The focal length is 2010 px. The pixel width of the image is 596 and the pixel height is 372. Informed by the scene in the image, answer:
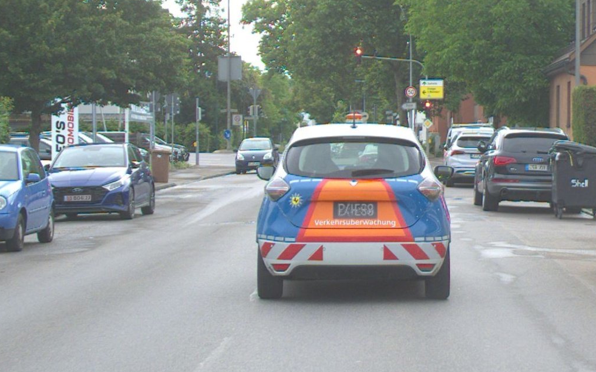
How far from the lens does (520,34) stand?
71082mm

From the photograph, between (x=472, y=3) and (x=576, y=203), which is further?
(x=472, y=3)

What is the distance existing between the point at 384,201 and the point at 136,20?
114 ft

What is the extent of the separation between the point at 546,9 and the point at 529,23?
128 centimetres

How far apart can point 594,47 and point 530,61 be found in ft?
30.0

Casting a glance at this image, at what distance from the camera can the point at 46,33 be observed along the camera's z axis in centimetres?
5052

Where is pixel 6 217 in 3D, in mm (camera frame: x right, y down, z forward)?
(-3865, 424, 26907)

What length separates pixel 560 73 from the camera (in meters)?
70.2

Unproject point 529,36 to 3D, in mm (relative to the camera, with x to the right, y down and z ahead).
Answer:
(8336, -5337, 71936)

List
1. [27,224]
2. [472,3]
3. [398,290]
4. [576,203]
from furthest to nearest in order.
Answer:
[472,3]
[576,203]
[27,224]
[398,290]

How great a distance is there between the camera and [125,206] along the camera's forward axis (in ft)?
122

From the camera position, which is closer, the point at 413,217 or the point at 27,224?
the point at 413,217

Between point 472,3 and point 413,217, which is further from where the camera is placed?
point 472,3

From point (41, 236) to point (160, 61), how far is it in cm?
2605

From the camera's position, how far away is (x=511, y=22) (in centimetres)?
7379

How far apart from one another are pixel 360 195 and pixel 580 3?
184 feet

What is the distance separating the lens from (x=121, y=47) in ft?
166

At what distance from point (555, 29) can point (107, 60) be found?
989 inches

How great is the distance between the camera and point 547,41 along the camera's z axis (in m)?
71.5

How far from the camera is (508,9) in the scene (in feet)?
228

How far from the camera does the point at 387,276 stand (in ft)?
55.1

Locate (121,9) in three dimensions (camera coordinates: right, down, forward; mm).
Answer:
(-4528, -4510, 51837)

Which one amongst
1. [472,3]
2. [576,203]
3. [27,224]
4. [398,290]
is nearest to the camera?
[398,290]
